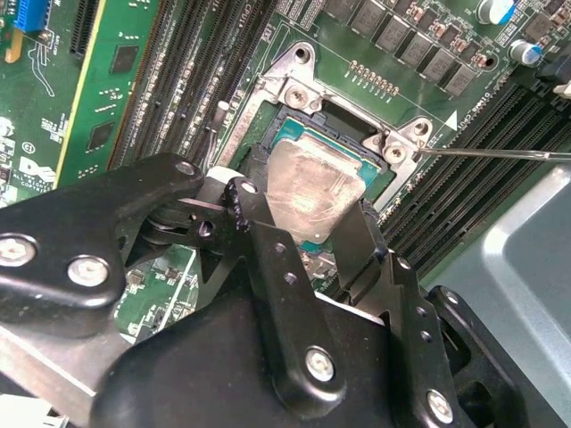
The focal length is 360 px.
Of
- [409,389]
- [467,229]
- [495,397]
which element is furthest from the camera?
[467,229]

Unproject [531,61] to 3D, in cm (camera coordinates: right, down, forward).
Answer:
(8.6, -5.3, 12.2)

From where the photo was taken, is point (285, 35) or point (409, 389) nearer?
point (409, 389)

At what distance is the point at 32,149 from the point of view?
0.487 feet

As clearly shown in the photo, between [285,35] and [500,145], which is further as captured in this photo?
[500,145]

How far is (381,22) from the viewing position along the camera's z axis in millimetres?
120

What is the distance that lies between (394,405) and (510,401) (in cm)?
4.0

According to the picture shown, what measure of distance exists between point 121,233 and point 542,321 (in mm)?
151

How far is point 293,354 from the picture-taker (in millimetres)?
60

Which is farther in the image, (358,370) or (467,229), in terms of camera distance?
(467,229)

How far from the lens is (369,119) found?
13.5 cm

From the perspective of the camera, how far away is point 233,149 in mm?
147

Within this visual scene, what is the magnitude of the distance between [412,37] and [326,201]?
68 mm

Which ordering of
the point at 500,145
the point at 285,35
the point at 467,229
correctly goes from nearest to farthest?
the point at 285,35 < the point at 500,145 < the point at 467,229

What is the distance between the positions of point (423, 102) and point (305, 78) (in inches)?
1.86

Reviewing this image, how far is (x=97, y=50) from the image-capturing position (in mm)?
98

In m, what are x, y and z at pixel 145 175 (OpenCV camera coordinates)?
(-0.036, -0.010, 0.093)

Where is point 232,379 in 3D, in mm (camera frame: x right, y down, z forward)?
(-8, 27, 58)

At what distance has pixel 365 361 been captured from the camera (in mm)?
76

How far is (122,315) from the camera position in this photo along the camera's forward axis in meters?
0.206

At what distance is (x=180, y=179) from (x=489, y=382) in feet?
0.328

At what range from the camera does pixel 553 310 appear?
13.3 centimetres

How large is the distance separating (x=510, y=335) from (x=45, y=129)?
0.677ft
